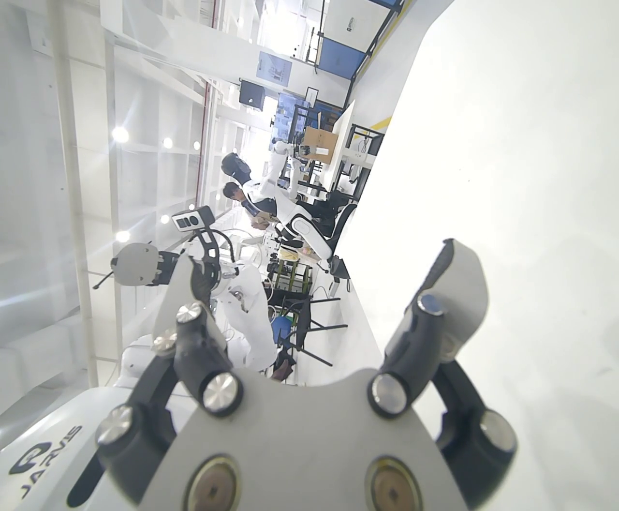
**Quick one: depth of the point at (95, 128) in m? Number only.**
3.24

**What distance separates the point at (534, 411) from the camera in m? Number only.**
0.15

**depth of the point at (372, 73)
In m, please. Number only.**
3.47

